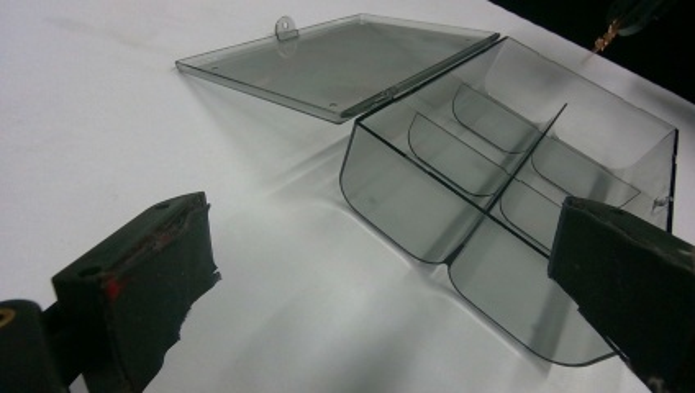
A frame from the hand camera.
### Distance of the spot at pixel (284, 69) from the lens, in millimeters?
About 235 millimeters from the camera.

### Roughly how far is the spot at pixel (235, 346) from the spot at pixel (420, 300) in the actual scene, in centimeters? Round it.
Straight line: 7 centimeters.

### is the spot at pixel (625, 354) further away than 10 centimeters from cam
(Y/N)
N

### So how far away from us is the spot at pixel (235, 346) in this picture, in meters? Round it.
The spot at pixel (235, 346) sits about 0.12 meters away.

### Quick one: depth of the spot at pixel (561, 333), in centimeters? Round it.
It's 13 centimeters away.

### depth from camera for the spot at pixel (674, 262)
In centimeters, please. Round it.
About 6 centimeters from the camera.

